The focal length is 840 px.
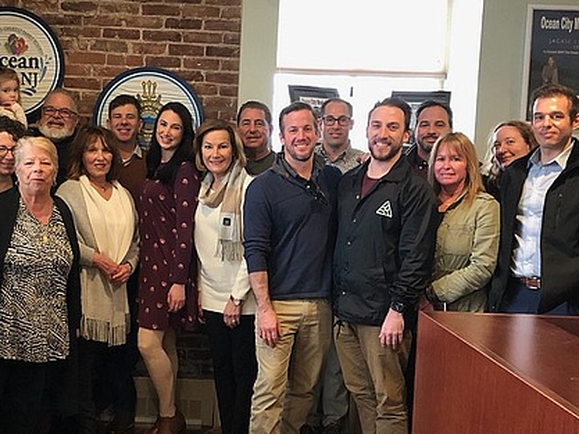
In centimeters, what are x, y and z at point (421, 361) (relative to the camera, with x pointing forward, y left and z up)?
(225, -34, -38)

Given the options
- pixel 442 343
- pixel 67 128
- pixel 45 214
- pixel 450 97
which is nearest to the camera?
pixel 442 343

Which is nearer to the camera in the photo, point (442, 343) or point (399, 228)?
point (442, 343)

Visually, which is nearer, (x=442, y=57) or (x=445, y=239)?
(x=445, y=239)

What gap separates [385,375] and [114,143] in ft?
5.83

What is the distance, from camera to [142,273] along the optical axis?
3.80m

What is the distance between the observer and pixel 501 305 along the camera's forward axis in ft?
10.8

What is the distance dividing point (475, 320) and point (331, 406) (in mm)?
2079

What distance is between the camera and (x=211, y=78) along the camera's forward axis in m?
4.78

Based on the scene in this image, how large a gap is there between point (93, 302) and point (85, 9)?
1.87 m

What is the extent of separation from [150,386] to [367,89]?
118 inches

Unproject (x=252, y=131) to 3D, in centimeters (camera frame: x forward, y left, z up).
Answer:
(395, 18, 40)

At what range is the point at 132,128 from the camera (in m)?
4.09

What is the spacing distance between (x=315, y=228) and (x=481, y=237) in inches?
25.0

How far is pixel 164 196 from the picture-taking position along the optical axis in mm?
3770

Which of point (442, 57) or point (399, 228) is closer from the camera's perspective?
point (399, 228)

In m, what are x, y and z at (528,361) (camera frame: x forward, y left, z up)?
(1.74, -0.48, -0.29)

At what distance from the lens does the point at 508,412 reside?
165 cm

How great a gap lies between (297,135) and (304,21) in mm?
3074

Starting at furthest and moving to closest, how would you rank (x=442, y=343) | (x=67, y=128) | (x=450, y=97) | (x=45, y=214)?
(x=450, y=97)
(x=67, y=128)
(x=45, y=214)
(x=442, y=343)

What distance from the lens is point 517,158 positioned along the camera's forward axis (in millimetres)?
3502

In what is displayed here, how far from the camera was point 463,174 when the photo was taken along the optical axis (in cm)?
338

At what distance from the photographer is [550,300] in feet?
10.2
